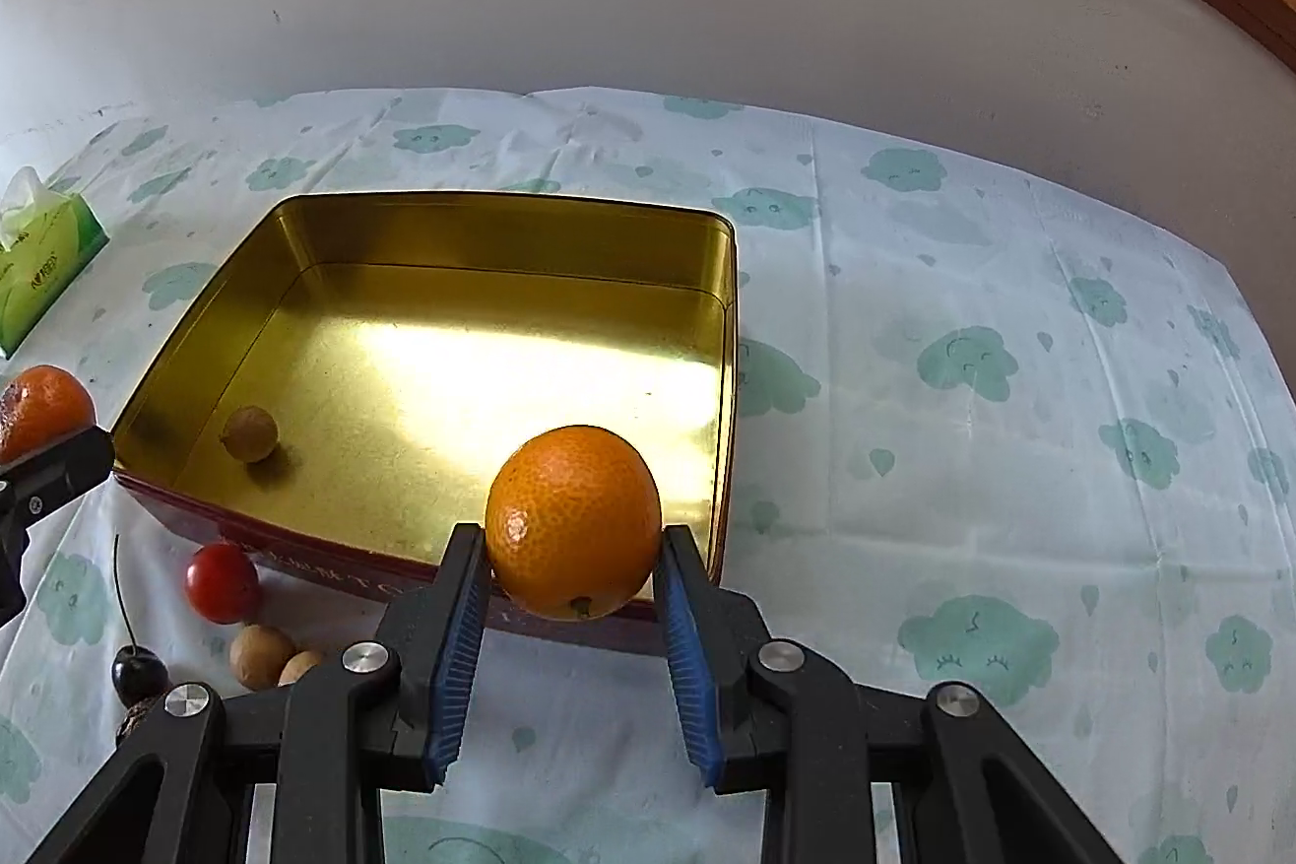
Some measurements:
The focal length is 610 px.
(1) Would denying that the small orange @ (575, 502) is to the left of the red cherry tomato @ (220, 578) be a mistake?
Solution: no
(2) Nudge the small orange @ (575, 502) a little leftward in the picture: are the red cherry tomato @ (220, 578) and the small orange @ (575, 502) then closer together or further apart?
Solution: closer together
(3) Suppose the image is cut down the middle and the two halves trade places. Would the dark cherry @ (138, 667) then sit in the left-hand half?
Solution: no
(4) Moving straight at a fixed speed, which of the small orange @ (575, 502) or the red cherry tomato @ (220, 578) would take the camera more seconds to touch?
Solution: the red cherry tomato
